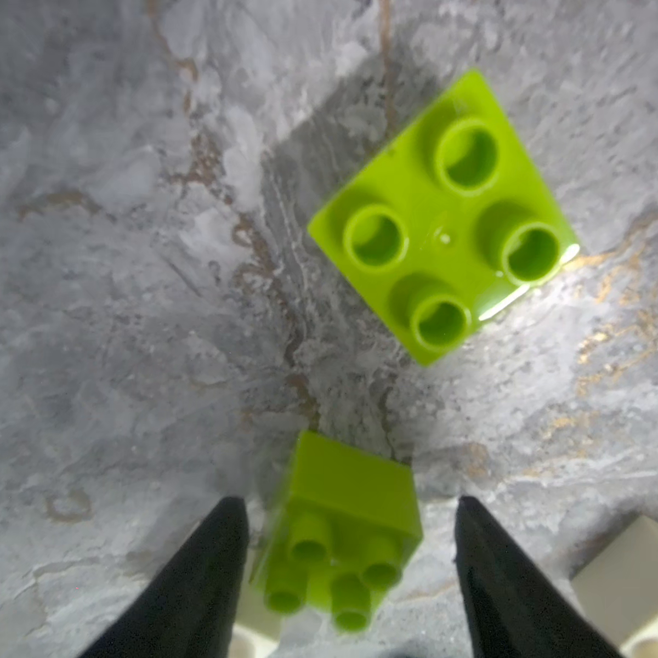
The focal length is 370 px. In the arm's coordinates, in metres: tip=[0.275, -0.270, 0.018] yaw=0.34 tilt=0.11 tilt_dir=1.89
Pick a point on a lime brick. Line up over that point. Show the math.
Lime brick: at (352, 479)
Going straight down, the gripper lands at: (353, 525)
Gap right in the picture: about -0.001 m
Gap up in the picture: about 0.019 m
Picture right, in the arm's axes = (cos(yaw), sin(yaw)) = (cos(0.34), sin(0.34)) = (0.943, 0.333)
Picture up, in the arm's axes = (-sin(yaw), cos(yaw)) = (-0.333, 0.943)
Move = gap right * picture right + gap up * picture up = -0.001 * (0.943, 0.333) + 0.019 * (-0.333, 0.943) = (-0.007, 0.018) m
New position = tip + move = (0.275, -0.270) + (-0.007, 0.018) = (0.268, -0.252) m
Distance to move = sqrt((-0.007)^2 + 0.018^2) = 0.019 m
Lined up before moving (within 0.02 m)? 0.019 < 0.02, so yes
